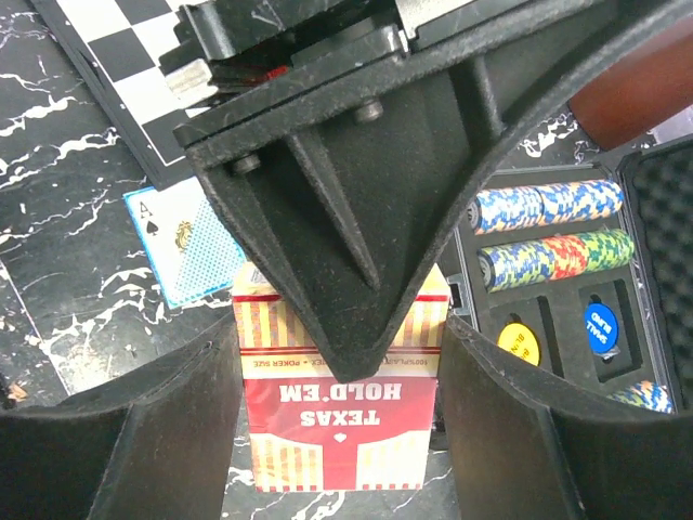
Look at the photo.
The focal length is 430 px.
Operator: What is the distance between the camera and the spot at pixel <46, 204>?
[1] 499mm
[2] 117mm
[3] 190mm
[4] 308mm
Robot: [4] 308mm
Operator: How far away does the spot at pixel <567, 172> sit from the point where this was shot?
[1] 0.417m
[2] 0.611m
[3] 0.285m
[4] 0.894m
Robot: [1] 0.417m
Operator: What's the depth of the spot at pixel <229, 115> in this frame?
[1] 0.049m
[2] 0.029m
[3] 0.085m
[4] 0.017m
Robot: [3] 0.085m
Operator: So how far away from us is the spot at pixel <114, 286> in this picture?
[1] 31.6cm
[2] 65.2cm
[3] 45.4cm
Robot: [1] 31.6cm
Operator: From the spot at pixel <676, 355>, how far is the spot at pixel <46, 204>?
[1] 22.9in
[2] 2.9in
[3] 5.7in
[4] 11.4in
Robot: [1] 22.9in
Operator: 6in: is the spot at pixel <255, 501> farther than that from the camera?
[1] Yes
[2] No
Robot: [1] Yes
